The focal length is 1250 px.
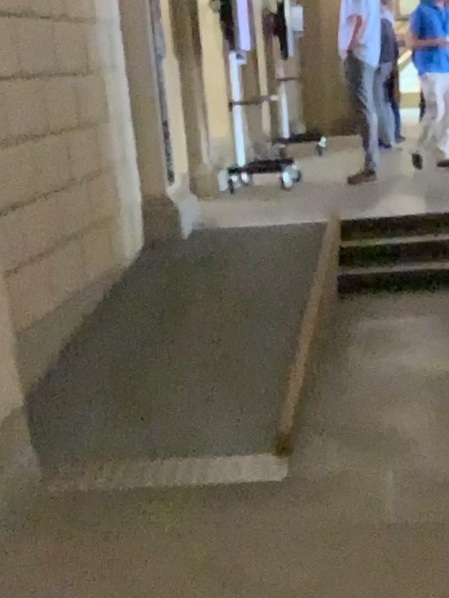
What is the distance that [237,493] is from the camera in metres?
4.42

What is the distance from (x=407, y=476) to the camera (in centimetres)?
441

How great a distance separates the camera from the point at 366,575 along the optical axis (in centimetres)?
361

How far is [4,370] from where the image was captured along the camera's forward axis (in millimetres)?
4479

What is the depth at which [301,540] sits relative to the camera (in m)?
3.93
